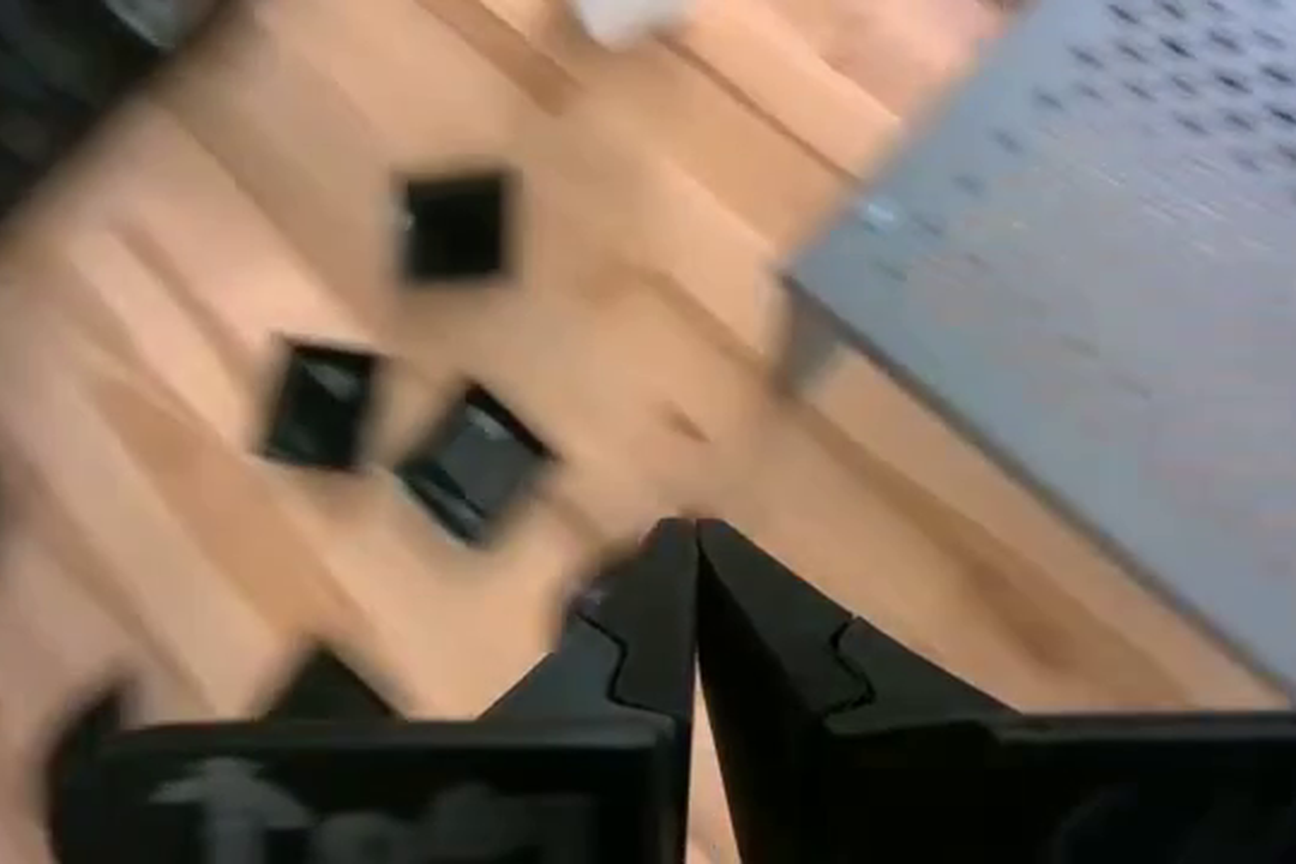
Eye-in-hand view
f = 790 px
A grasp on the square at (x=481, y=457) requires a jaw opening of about 0.059 metres.
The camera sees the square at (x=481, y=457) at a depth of 0.373 metres.
